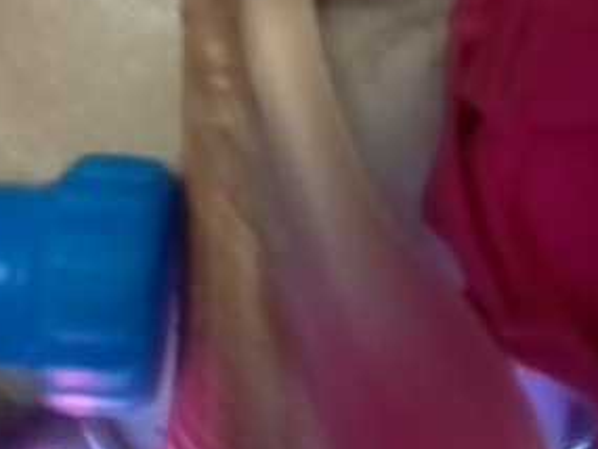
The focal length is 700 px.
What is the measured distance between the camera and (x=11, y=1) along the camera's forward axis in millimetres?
55

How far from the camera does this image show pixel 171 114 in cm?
5.5

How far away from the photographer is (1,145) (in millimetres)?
56

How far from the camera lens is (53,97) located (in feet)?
0.183

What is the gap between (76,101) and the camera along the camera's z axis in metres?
0.056

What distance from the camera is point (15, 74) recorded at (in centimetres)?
5.5
